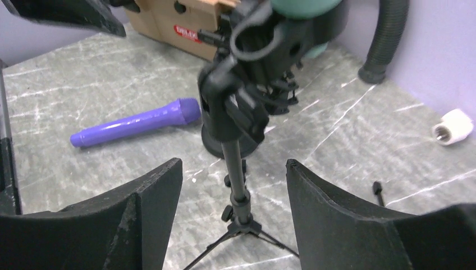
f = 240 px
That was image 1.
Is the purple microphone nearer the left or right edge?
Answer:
Left
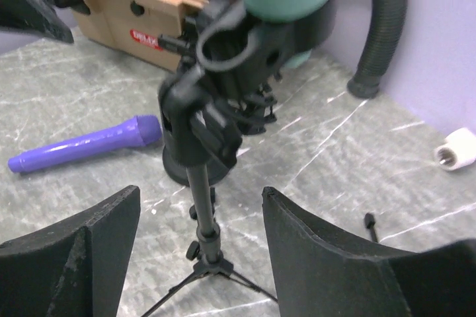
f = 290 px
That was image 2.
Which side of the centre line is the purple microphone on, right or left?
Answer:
Left
